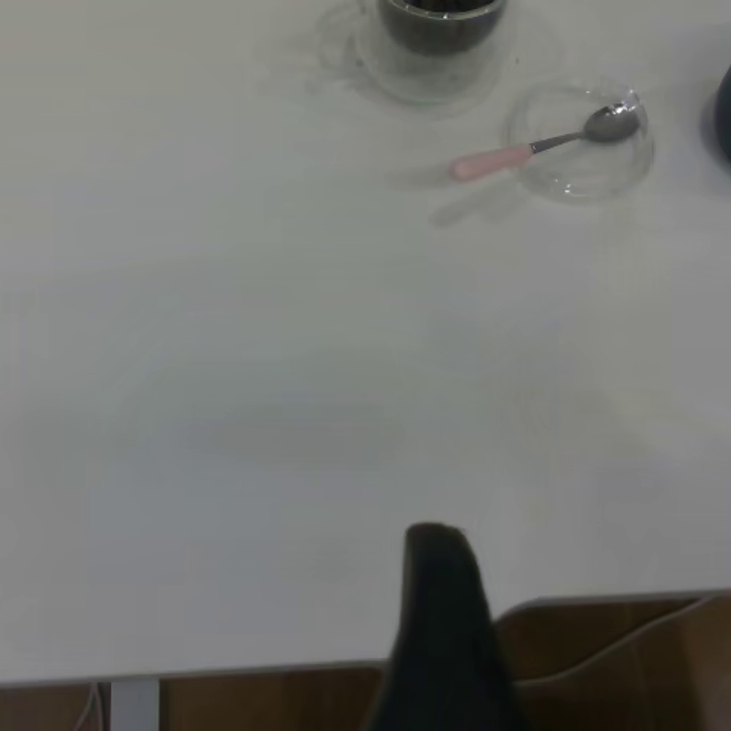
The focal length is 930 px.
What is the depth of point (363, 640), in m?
0.455
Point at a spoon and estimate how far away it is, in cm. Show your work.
Position in the image: (611, 122)
Edge pixels: (452, 177), (637, 115)
Size in pixels = sqrt((637 - 452)^2 + (177 - 115)^2) = 195 px
Physical size: about 12.0 cm
Depth = focal length * physical size / size in pixels = 930 * 12.0 / 195 = 57.2 cm
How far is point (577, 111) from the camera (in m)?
0.586
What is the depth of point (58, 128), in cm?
59.0
